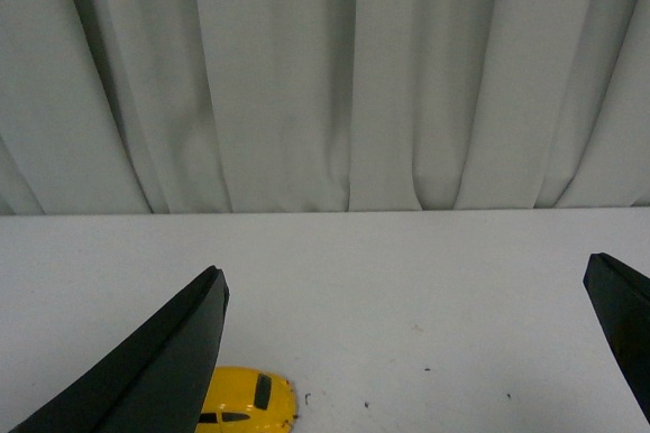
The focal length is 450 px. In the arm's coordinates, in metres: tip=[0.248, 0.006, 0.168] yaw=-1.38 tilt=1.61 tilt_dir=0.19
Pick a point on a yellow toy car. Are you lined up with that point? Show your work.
Yellow toy car: pixel (241, 399)
Where the gripper would land, going straight down: below the image
Offset right in the image ≈ -0.092 m
Offset up in the image ≈ 0.127 m
Image right, in the arm's axes = (cos(yaw), sin(yaw)) = (cos(-1.38), sin(-1.38)) = (0.190, -0.982)
Image up, in the arm's axes = (-sin(yaw), cos(yaw)) = (0.982, 0.190)
Move = offset right * image right + offset up * image up = -0.092 * (0.190, -0.982) + 0.127 * (0.982, 0.190) = (0.107, 0.114) m
New position = tip + move = (0.248, 0.006) + (0.107, 0.114) = (0.355, 0.120) m
Length of the move = sqrt(0.107^2 + 0.114^2) = 0.156 m
Lined up (within 0.02 m)? 0.156 >= 0.02, so no
